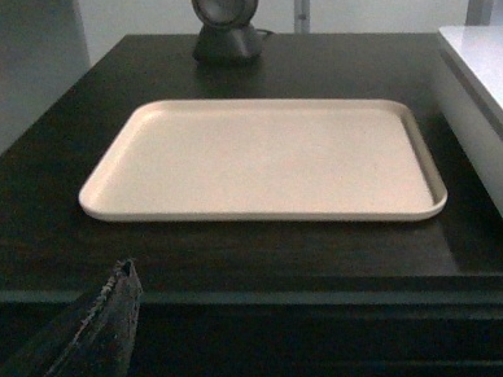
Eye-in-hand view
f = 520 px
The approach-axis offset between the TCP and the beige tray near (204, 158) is 0.361 meters.
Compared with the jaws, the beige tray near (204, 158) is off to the left.
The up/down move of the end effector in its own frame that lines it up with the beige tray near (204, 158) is 0.178 meters down.
